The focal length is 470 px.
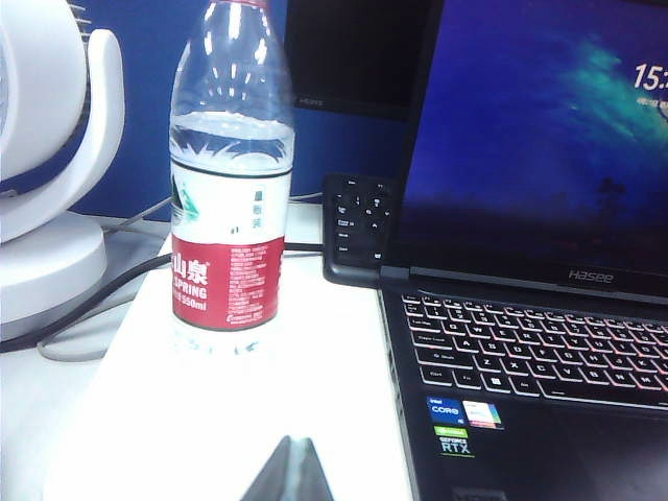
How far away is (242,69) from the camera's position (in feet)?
0.737

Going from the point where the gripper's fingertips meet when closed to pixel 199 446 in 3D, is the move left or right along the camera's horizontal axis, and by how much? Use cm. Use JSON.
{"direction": "left", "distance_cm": 6.2}

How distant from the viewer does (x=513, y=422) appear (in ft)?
0.850

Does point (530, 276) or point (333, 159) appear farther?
point (333, 159)

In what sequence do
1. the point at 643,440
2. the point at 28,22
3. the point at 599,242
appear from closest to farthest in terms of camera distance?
the point at 643,440, the point at 28,22, the point at 599,242

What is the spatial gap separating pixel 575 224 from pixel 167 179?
0.473 meters

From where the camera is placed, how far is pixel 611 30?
33.0 centimetres

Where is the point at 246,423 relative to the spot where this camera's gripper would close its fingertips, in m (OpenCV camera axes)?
(-0.042, 0.053, 0.158)

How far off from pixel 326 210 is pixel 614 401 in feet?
0.961

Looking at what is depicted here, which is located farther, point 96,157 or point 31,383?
point 96,157

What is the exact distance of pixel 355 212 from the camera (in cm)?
47.2

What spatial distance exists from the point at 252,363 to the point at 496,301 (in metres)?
0.209

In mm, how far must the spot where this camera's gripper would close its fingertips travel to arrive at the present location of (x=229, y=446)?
162

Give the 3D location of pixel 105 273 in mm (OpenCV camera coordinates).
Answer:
(-232, 22, 467)

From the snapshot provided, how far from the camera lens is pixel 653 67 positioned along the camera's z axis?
0.339 meters

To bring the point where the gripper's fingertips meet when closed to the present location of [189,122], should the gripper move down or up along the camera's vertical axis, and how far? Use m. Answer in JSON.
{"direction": "up", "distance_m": 0.100}

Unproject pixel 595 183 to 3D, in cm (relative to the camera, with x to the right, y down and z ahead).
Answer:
(19.8, -5.4, 37.4)

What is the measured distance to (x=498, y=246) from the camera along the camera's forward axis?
39.5 centimetres

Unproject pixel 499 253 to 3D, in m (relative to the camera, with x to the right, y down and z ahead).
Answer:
(0.131, 0.001, 0.398)

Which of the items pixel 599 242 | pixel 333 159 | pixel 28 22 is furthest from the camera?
pixel 333 159

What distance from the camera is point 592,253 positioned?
39.8 centimetres

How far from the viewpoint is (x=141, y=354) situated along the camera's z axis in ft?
0.958

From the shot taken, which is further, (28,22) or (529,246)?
(529,246)

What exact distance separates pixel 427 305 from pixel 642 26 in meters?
0.247

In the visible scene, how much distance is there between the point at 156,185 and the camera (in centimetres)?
61.0

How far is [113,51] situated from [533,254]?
1.253ft

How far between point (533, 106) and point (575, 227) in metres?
0.107
